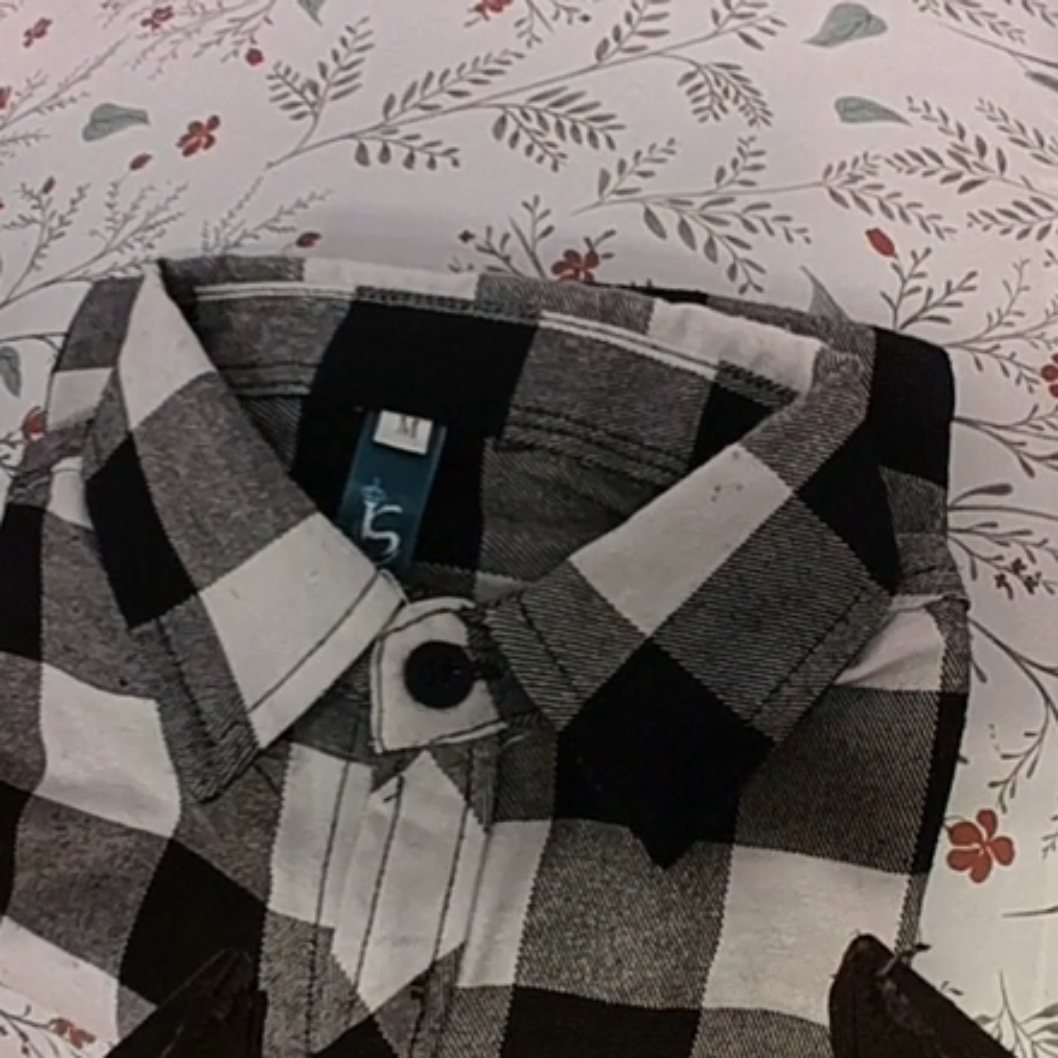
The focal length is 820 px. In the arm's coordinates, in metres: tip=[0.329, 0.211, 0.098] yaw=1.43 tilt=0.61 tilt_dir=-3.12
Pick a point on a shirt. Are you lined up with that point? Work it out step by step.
Shirt: at (549, 806)
Where the gripper would land if lowered straight down: (579, 889)
Gap right in the picture: about -0.006 m
Gap up in the picture: about 0.016 m
Picture right, in the arm's axes = (cos(yaw), sin(yaw)) = (cos(1.43), sin(1.43)) = (0.140, 0.990)
Picture up, in the arm's axes = (-sin(yaw), cos(yaw)) = (-0.990, 0.140)
Move = gap right * picture right + gap up * picture up = -0.006 * (0.140, 0.990) + 0.016 * (-0.990, 0.140) = (-0.017, -0.004) m
Target = tip + move = (0.329, 0.211) + (-0.017, -0.004) = (0.312, 0.207) m
Distance to move = sqrt((-0.017)^2 + (-0.004)^2) = 0.017 m
Lined up (within 0.02 m)? 0.017 < 0.02, so yes
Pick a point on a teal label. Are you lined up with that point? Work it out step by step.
Teal label: at (390, 482)
Where the gripper would land if lowered straight down: (579, 889)
Gap right in the picture: about -0.032 m
Gap up in the picture: about 0.078 m
Picture right, in the arm's axes = (cos(yaw), sin(yaw)) = (cos(1.43), sin(1.43)) = (0.140, 0.990)
Picture up, in the arm's axes = (-sin(yaw), cos(yaw)) = (-0.990, 0.140)
Move = gap right * picture right + gap up * picture up = -0.032 * (0.140, 0.990) + 0.078 * (-0.990, 0.140) = (-0.082, -0.021) m
Target = tip + move = (0.329, 0.211) + (-0.082, -0.021) = (0.247, 0.190) m
Distance to move = sqrt((-0.082)^2 + (-0.021)^2) = 0.085 m
Lined up (within 0.02 m)? 0.085 >= 0.02, so no
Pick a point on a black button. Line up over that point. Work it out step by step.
Black button: at (438, 672)
Where the gripper would land if lowered straight down: (579, 889)
Gap right in the picture: about -0.024 m
Gap up in the picture: about 0.043 m
Picture right, in the arm's axes = (cos(yaw), sin(yaw)) = (cos(1.43), sin(1.43)) = (0.140, 0.990)
Picture up, in the arm's axes = (-sin(yaw), cos(yaw)) = (-0.990, 0.140)
Move = gap right * picture right + gap up * picture up = -0.024 * (0.140, 0.990) + 0.043 * (-0.990, 0.140) = (-0.046, -0.018) m
Target = tip + move = (0.329, 0.211) + (-0.046, -0.018) = (0.283, 0.193) m
Distance to move = sqrt((-0.046)^2 + (-0.018)^2) = 0.049 m
Lined up already (within 0.02 m)? 0.049 >= 0.02, so no
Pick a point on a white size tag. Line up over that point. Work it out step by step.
White size tag: at (400, 431)
Where the gripper would land if lowered straight down: (579, 889)
Gap right in the picture: about -0.032 m
Gap up in the picture: about 0.089 m
Picture right, in the arm's axes = (cos(yaw), sin(yaw)) = (cos(1.43), sin(1.43)) = (0.140, 0.990)
Picture up, in the arm's axes = (-sin(yaw), cos(yaw)) = (-0.990, 0.140)
Move = gap right * picture right + gap up * picture up = -0.032 * (0.140, 0.990) + 0.089 * (-0.990, 0.140) = (-0.093, -0.019) m
Target = tip + move = (0.329, 0.211) + (-0.093, -0.019) = (0.236, 0.192) m
Distance to move = sqrt((-0.093)^2 + (-0.019)^2) = 0.095 m
Lined up already (within 0.02 m)? 0.095 >= 0.02, so no
